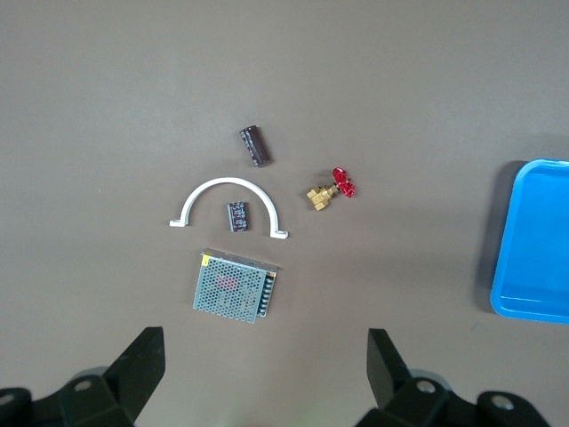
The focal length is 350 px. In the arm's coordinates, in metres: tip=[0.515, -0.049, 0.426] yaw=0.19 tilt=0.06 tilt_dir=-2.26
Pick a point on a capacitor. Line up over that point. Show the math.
Capacitor: pixel (254, 146)
Going straight down, the gripper lands at: (292, 222)
Offset right in the picture ~ -0.057 m
Offset up in the picture ~ 0.128 m
Picture right, in the arm's axes = (cos(yaw), sin(yaw)) = (cos(0.19), sin(0.19)) = (0.982, 0.189)
Picture up, in the arm's axes = (-sin(yaw), cos(yaw)) = (-0.189, 0.982)
Move = offset right * picture right + offset up * picture up = -0.057 * (0.982, 0.189) + 0.128 * (-0.189, 0.982) = (-0.080, 0.115) m
New position = tip + move = (0.515, -0.049) + (-0.080, 0.115) = (0.435, 0.066) m
Distance to move = sqrt((-0.080)**2 + 0.115**2) = 0.140 m
Lined up already (within 0.02 m)? 0.140 >= 0.02, so no
